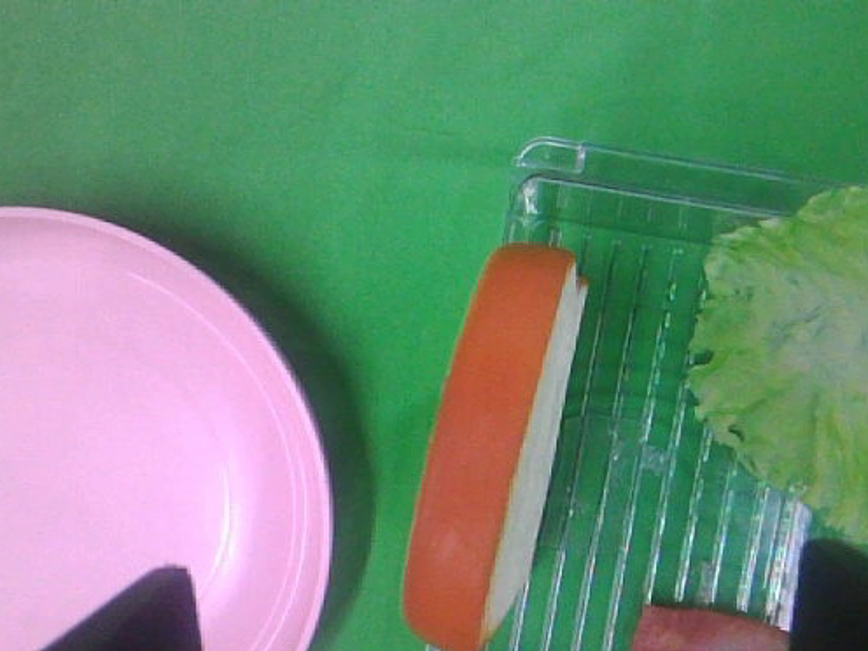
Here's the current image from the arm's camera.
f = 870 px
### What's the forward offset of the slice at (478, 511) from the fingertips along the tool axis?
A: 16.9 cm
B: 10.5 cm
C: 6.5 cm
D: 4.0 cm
C

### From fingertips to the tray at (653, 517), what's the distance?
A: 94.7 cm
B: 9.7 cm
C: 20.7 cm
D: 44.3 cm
C

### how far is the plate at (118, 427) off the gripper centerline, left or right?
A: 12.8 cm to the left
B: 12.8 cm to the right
A

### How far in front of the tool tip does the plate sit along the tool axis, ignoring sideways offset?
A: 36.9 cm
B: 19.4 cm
B

